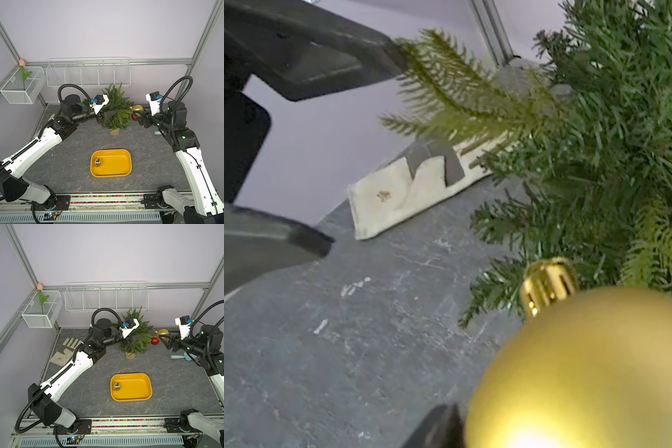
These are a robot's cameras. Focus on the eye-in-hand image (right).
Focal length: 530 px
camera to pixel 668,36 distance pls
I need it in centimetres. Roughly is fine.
Depth: 22 cm.
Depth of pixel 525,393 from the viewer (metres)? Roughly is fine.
About 0.08 m from the camera.
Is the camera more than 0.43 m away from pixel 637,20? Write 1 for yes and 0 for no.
0
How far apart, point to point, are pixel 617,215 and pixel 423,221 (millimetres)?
About 512 mm, straight-line.
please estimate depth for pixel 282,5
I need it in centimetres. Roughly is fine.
That's 17 cm.
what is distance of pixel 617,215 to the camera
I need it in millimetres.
Roughly 281 mm.
